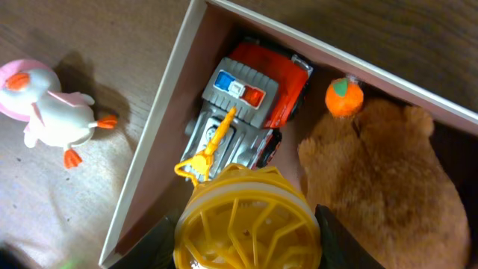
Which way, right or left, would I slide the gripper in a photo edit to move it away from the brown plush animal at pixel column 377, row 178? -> Left
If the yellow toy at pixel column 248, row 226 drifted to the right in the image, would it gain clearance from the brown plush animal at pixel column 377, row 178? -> No
